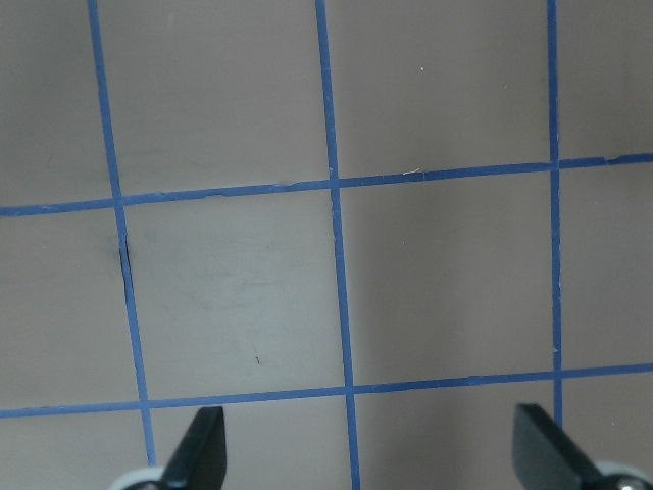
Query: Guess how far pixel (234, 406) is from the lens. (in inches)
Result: 21.7 inches.
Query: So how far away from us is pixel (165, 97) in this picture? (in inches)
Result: 20.0 inches.
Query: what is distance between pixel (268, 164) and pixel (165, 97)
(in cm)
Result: 13.2 centimeters.
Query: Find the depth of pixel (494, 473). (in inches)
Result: 21.9 inches.
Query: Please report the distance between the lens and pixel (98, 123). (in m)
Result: 0.513 meters.
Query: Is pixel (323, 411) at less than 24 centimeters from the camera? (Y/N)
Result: N.
